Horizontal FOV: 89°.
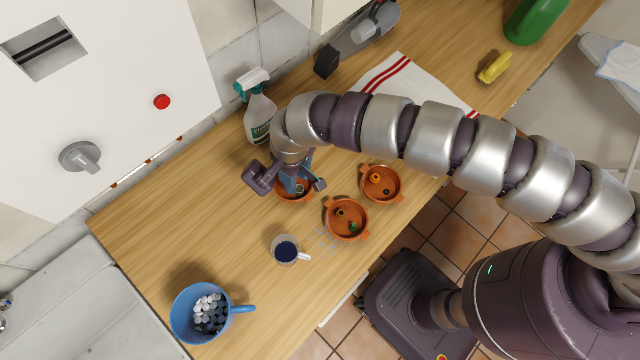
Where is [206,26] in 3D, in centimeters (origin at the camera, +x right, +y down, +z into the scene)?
(-25.4, -34.4, 73.1)

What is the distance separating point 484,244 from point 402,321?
2.429 ft

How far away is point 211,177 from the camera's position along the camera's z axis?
3.072 ft

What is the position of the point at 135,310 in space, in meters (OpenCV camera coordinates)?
(-0.631, 0.446, 1.116)

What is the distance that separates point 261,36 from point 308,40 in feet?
0.78

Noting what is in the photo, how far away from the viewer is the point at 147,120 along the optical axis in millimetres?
493

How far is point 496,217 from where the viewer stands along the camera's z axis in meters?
1.95

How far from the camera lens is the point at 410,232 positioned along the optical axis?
187.2 cm

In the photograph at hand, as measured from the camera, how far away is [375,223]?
0.92 metres

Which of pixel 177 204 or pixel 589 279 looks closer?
pixel 589 279

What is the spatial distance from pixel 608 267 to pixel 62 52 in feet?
2.34

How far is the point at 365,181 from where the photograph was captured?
3.154ft

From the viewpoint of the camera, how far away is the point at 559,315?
0.61m

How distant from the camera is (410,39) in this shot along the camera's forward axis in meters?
1.21

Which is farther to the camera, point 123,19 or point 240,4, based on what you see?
point 240,4

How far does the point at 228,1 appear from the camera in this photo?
729 mm

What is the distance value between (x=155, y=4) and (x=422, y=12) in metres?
1.16

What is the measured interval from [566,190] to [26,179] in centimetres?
65.9

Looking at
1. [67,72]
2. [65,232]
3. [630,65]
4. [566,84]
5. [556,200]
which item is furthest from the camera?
[566,84]

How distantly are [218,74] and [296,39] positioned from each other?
0.30 m

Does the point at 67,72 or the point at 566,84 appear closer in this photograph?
the point at 67,72

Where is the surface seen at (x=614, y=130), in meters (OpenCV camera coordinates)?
(1.551, -0.261, 1.719)

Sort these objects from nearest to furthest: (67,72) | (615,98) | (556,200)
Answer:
1. (67,72)
2. (556,200)
3. (615,98)
